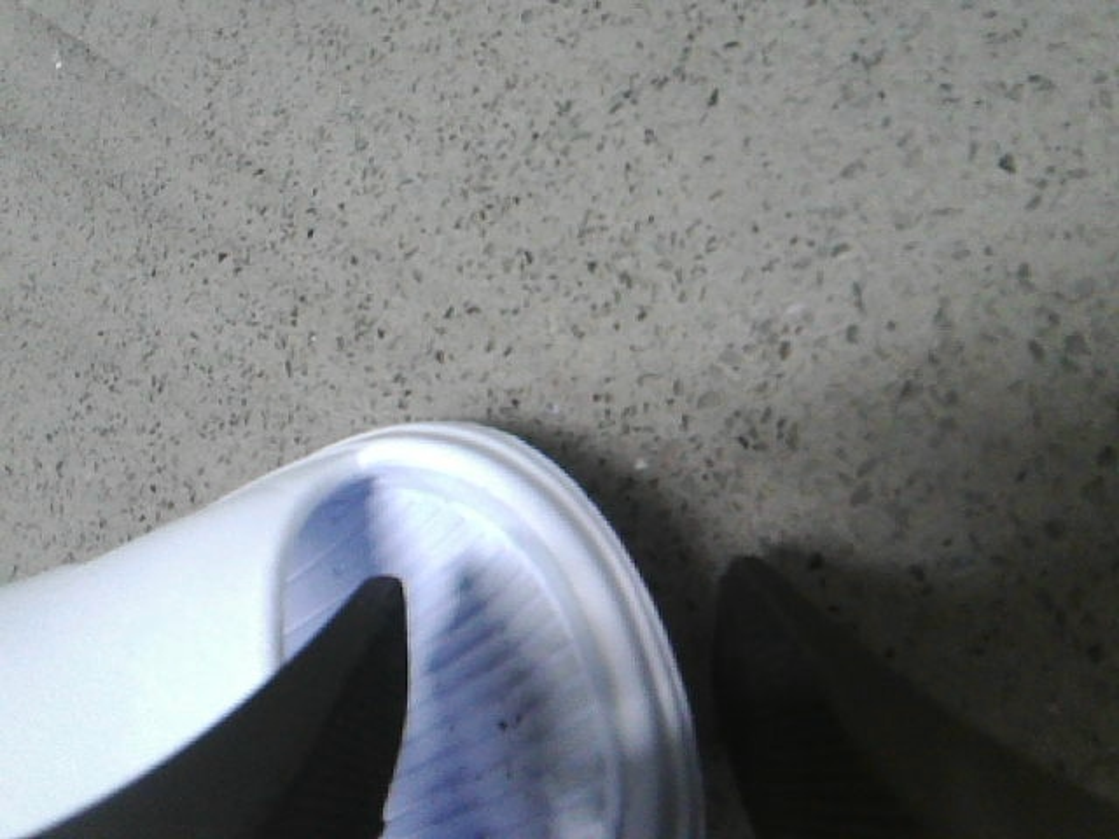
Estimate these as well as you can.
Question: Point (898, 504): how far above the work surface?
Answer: Point (898, 504) is 0.0 cm above the work surface.

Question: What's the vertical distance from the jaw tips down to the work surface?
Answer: The fingertips are 2.2 cm off the work surface.

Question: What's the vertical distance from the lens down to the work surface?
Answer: The camera is 12.8 cm above the work surface.

